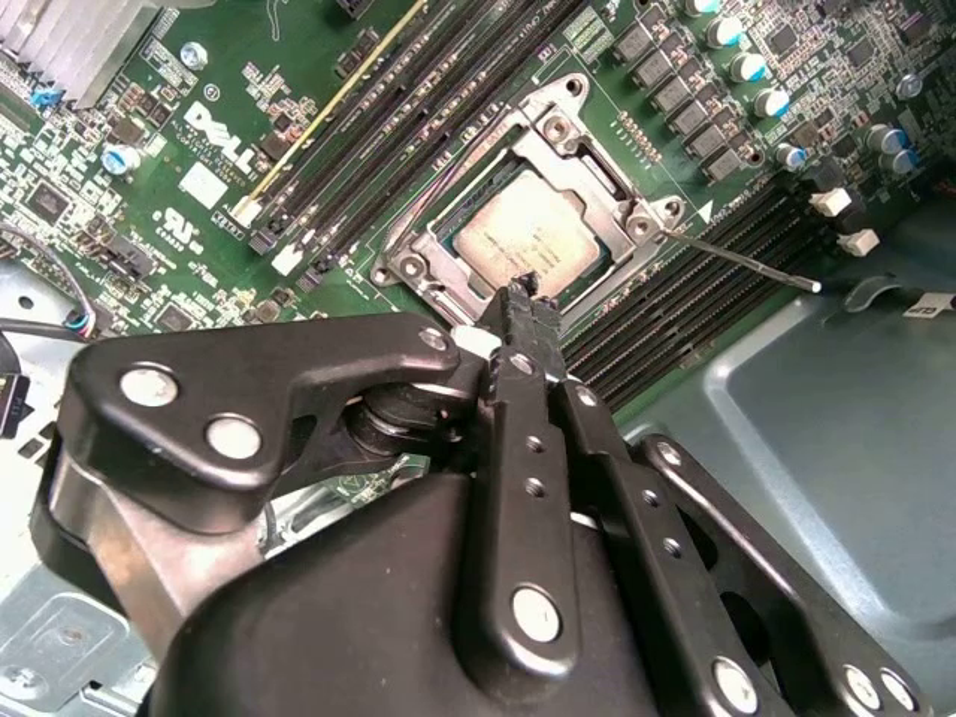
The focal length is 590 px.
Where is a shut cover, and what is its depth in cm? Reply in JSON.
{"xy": [599, 172], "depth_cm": 20.3}
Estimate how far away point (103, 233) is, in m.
0.21
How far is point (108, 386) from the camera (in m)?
0.07
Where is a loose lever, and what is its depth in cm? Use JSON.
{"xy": [740, 260], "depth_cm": 22.3}
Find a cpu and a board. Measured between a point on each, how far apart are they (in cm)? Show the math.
Cpu: pixel (526, 248), depth ≈ 21.2 cm
Board: pixel (224, 141), depth ≈ 20.1 cm
Difference across the image ≈ 11.0 cm
Depth difference = 21.2 − 20.1 = 1.1 cm
Straight-line distance = √(difference across the image² + depth difference²) = √(11.0² + 1.1²) = 11.1 cm
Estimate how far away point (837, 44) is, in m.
0.19
